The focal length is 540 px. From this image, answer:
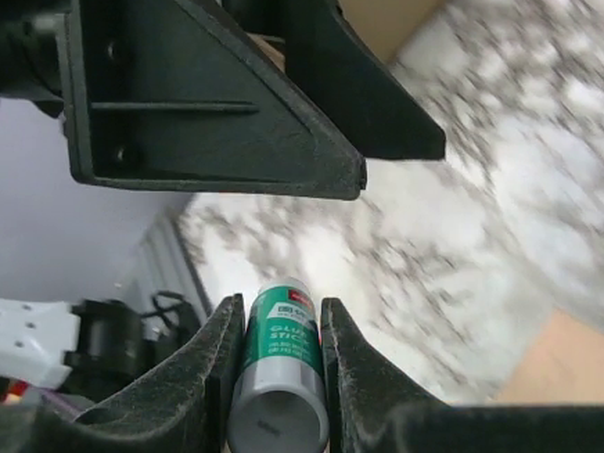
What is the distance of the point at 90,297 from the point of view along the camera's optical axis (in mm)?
832

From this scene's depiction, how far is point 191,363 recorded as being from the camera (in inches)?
3.81

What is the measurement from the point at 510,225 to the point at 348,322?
0.29 meters

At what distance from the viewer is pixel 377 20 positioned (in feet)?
1.59

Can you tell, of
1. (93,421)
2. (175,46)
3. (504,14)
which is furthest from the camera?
(504,14)

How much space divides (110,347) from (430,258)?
29.0cm

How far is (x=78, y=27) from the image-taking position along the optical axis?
0.15m

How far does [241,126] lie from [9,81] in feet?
0.47

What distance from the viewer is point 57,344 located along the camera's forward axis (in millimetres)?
460

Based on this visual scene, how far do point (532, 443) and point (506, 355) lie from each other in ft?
1.11

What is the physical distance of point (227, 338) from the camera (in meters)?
0.11

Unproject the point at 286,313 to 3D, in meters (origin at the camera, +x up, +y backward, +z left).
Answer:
(-0.021, -0.130, 0.004)

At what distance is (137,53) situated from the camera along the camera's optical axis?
0.16 metres

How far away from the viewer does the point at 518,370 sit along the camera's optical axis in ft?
1.09

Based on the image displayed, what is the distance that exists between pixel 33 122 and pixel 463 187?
0.53 m

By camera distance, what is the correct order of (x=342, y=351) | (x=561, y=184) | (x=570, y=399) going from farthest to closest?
(x=561, y=184) → (x=570, y=399) → (x=342, y=351)

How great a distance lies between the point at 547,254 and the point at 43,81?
0.991 feet

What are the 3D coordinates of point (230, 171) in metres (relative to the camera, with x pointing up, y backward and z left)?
(0.016, -0.157, 0.020)

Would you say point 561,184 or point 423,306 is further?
point 423,306

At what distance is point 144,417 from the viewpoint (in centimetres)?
7.2

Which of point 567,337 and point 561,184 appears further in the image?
point 561,184

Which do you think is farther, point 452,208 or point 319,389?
point 452,208

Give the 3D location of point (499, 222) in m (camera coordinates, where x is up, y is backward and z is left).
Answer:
(0.003, -0.382, -0.140)
